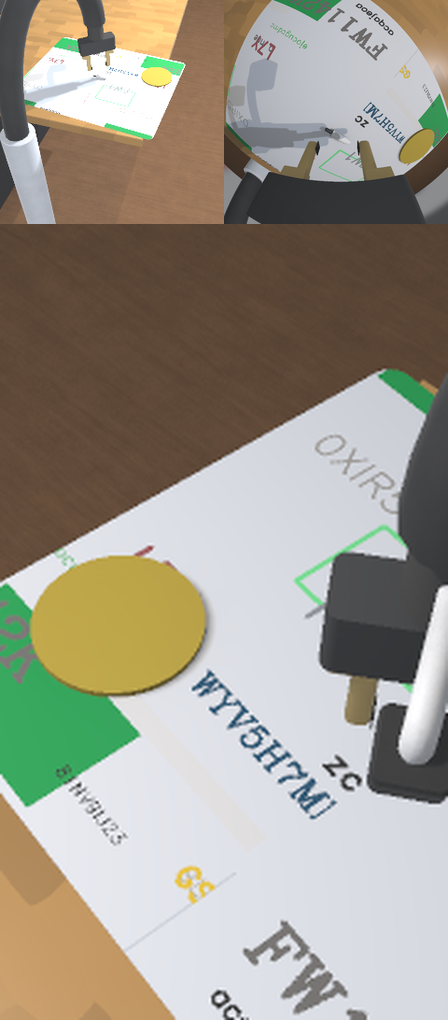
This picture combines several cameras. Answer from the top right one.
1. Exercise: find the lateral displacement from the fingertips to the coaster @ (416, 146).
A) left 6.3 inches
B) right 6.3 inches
B) right 6.3 inches
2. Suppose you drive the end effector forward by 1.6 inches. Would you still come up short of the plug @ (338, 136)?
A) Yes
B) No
B) No
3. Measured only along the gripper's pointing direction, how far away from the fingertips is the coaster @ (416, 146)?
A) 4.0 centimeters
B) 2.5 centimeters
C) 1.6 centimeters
A) 4.0 centimeters
